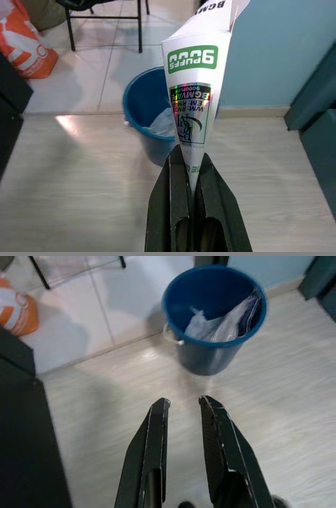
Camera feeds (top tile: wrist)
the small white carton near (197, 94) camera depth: 7.3 centimeters
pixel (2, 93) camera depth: 85.4 centimeters
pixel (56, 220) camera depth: 76.2 centimeters
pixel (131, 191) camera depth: 78.5 centimeters
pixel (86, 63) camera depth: 118.5 centimeters
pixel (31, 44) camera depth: 99.1 centimeters
